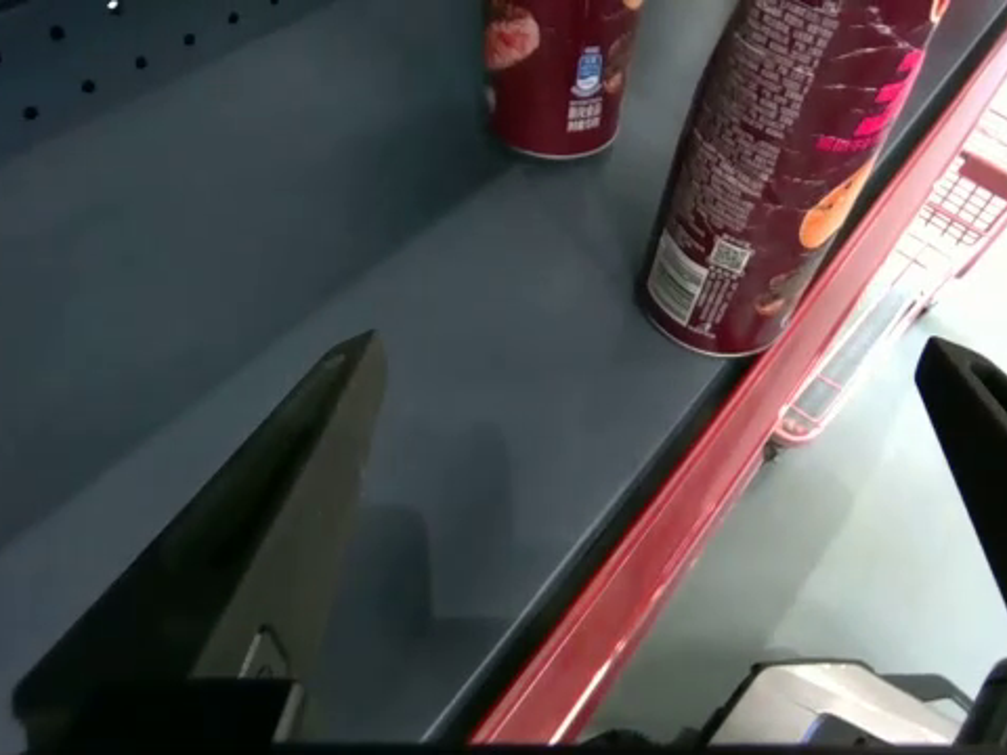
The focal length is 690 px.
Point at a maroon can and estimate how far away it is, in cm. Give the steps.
Location: (556, 40)
Opposite edges: (489, 79), (624, 79)
Size in pixels = 624 − 489 = 135 px
Actual size ≈ 5.9 cm
Depth = focal length × actual size ÷ size in pixels = 690 × 5.9 ÷ 135 = 30.2 cm
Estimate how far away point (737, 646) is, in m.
1.141
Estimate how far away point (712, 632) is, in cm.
114.1
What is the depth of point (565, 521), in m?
0.234
